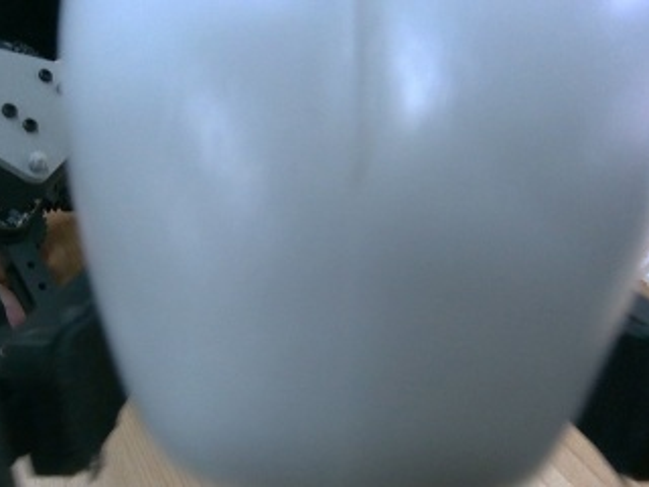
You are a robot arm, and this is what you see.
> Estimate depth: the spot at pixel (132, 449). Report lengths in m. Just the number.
0.191
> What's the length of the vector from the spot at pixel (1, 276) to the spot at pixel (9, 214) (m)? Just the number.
0.027
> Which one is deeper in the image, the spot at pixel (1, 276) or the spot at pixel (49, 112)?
spot at pixel (1, 276)
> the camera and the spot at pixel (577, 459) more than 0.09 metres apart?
Yes
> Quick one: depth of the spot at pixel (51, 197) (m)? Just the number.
0.184
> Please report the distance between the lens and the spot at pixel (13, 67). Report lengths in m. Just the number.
0.141
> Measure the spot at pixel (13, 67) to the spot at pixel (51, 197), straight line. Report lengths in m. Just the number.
0.060
